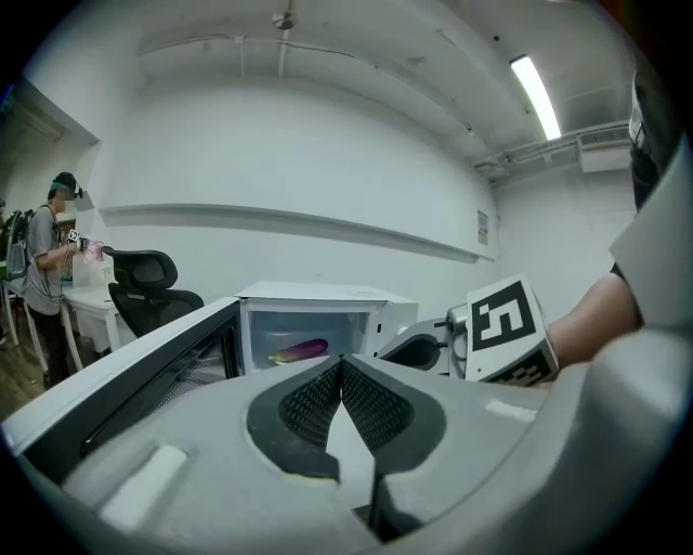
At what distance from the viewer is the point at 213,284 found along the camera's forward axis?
1167 mm

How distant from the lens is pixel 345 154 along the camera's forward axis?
1330 mm

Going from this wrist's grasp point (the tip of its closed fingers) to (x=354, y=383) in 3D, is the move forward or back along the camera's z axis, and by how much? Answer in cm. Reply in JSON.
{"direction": "back", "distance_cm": 2.8}

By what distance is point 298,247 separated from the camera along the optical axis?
1392 mm

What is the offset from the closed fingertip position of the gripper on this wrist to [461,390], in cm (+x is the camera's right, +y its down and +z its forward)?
(3.9, -0.7, -6.2)

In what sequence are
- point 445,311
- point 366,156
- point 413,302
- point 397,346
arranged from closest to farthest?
1. point 397,346
2. point 413,302
3. point 366,156
4. point 445,311

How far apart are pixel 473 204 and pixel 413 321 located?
110.85 inches

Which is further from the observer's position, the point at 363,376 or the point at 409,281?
the point at 409,281

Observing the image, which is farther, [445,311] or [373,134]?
[445,311]

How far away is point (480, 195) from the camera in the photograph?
2.161m

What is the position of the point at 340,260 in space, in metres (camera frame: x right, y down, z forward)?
(-0.023, -0.130, 1.533)

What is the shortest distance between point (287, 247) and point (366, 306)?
115.2 centimetres

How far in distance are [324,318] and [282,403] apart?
0.605 meters

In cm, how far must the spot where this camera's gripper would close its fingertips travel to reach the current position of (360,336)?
35.1

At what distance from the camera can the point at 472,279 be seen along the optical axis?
232.5 centimetres

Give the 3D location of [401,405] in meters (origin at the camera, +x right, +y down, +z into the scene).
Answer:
(0.023, 0.052, 0.052)

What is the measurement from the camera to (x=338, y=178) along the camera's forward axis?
132.5cm

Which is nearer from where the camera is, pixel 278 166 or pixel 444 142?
pixel 278 166

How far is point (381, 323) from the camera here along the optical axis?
404 mm

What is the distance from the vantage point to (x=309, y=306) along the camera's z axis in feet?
1.141

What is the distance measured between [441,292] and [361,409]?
240.5 cm

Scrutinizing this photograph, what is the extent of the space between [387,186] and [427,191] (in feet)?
1.956

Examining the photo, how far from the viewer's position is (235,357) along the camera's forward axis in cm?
26.9

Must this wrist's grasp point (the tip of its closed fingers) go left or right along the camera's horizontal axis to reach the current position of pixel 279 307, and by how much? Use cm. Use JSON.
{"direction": "left", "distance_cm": 14.2}

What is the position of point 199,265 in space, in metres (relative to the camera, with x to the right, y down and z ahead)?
(-1.197, -0.079, 1.113)

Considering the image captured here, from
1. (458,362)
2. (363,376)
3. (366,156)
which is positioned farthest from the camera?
(366,156)

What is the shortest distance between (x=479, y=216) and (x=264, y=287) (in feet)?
10.434
